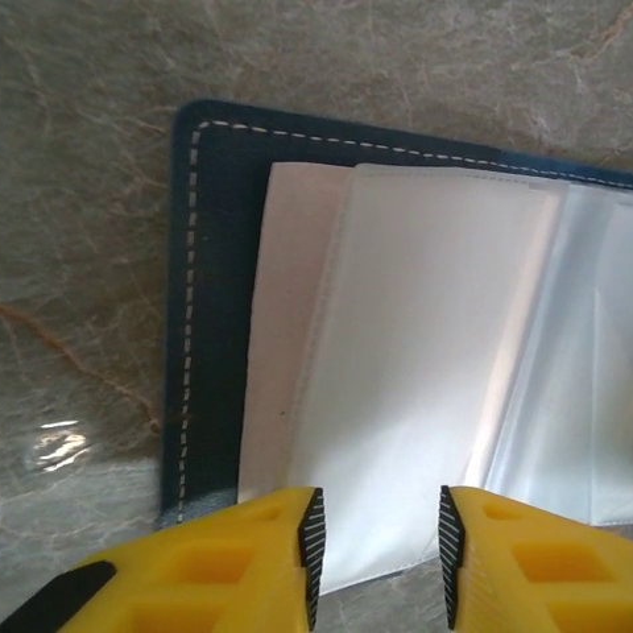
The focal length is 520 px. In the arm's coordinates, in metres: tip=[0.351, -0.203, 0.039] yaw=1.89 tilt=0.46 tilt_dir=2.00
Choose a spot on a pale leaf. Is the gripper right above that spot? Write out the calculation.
Pale leaf: at (289, 329)
Where the gripper would land: (350, 464)
Gap right in the image ~ -0.010 m
Gap up in the image ~ 0.031 m
Image right, in the arm's axes = (cos(yaw), sin(yaw)) = (cos(1.89), sin(1.89)) = (-0.314, 0.949)
Image up, in the arm's axes = (-sin(yaw), cos(yaw)) = (-0.949, -0.314)
Move = gap right * image right + gap up * image up = -0.010 * (-0.314, 0.949) + 0.031 * (-0.949, -0.314) = (-0.026, -0.019) m
Goal = tip + move = (0.351, -0.203) + (-0.026, -0.019) = (0.325, -0.222) m
Length of the move = sqrt((-0.026)**2 + (-0.019)**2) = 0.032 m
Lined up (within 0.02 m)? 0.032 >= 0.02, so no
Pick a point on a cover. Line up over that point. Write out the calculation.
Cover: at (210, 264)
Where the gripper would land: (350, 464)
Gap right in the image ~ -0.021 m
Gap up in the image ~ 0.043 m
Image right, in the arm's axes = (cos(yaw), sin(yaw)) = (cos(1.89), sin(1.89)) = (-0.314, 0.949)
Image up, in the arm's axes = (-sin(yaw), cos(yaw)) = (-0.949, -0.314)
Move = gap right * image right + gap up * image up = -0.021 * (-0.314, 0.949) + 0.043 * (-0.949, -0.314) = (-0.034, -0.033) m
Goal = tip + move = (0.351, -0.203) + (-0.034, -0.033) = (0.317, -0.236) m
Length of the move = sqrt((-0.034)**2 + (-0.033)**2) = 0.047 m
Lined up before the move (within 0.02 m)? 0.047 >= 0.02, so no
